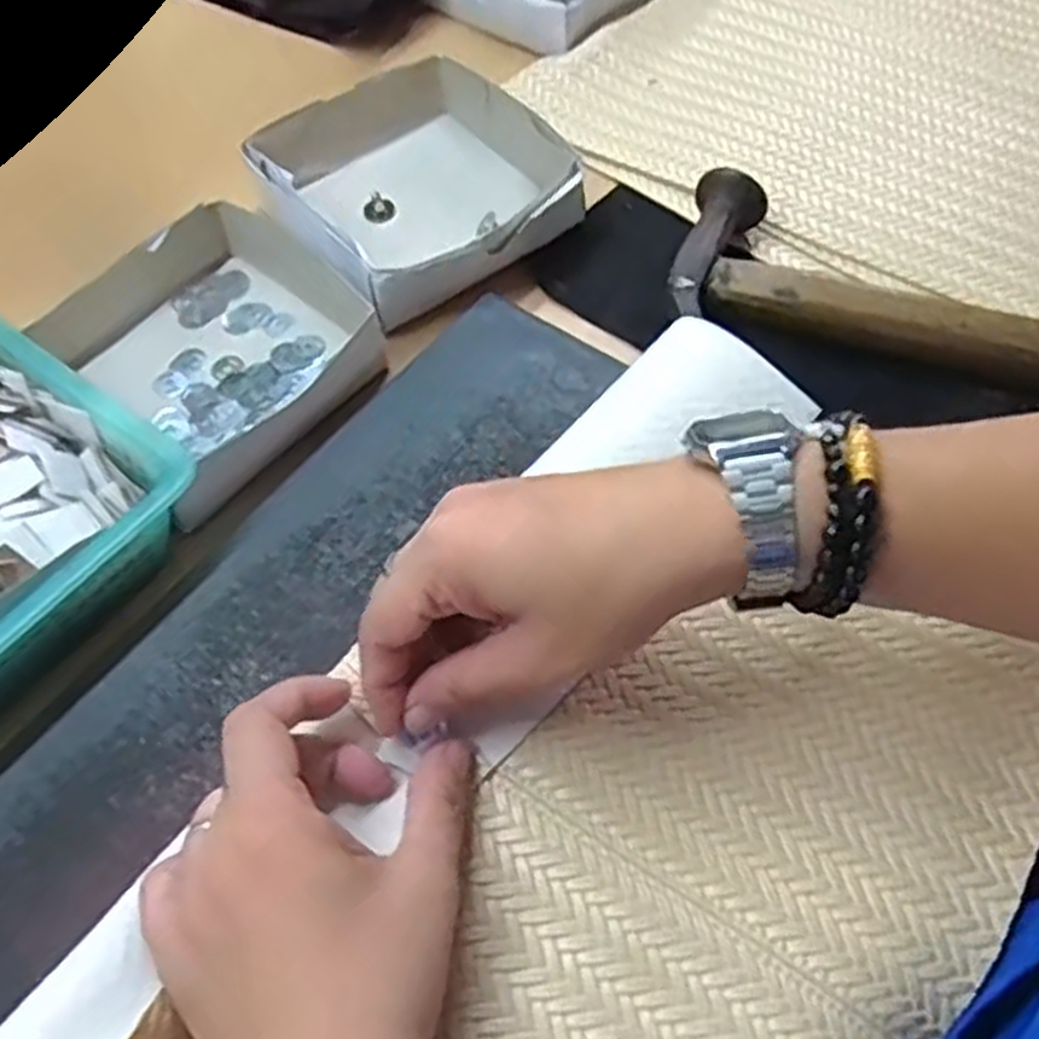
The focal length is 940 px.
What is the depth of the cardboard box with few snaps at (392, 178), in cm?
51.1
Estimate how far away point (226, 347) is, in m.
0.438
